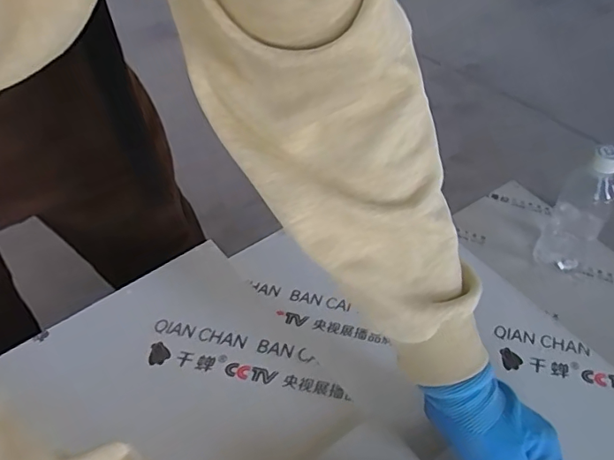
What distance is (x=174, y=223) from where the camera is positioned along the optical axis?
645 millimetres

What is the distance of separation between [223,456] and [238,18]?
336 mm

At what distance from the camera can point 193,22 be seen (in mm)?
302

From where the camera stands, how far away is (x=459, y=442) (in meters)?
0.333

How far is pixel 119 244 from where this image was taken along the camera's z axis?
62.2 cm

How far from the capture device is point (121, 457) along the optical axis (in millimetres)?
287

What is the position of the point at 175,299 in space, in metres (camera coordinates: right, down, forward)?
(-0.132, 0.072, 0.526)

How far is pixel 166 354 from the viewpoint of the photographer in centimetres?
48.4

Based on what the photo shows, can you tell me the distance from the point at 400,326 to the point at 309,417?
0.169 m

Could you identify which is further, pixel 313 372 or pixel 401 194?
pixel 313 372

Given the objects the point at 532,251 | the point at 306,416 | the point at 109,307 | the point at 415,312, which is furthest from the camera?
the point at 532,251

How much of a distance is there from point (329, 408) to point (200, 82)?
0.281m

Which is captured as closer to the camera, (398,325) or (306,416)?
(398,325)

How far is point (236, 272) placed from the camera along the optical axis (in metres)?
0.556

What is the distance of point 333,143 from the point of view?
30.7 centimetres

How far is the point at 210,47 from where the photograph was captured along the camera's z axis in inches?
11.98

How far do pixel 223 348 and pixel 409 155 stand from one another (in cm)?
27.5

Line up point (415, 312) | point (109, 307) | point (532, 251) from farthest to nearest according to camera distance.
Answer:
point (532, 251), point (109, 307), point (415, 312)

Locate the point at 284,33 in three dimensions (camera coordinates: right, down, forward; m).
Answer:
(-0.010, -0.097, 0.257)

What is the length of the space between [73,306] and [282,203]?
53.4cm

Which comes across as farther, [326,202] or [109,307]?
[109,307]

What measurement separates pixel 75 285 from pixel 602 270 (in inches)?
28.14

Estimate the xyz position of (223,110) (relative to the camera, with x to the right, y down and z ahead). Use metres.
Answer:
(-0.049, -0.072, 0.317)
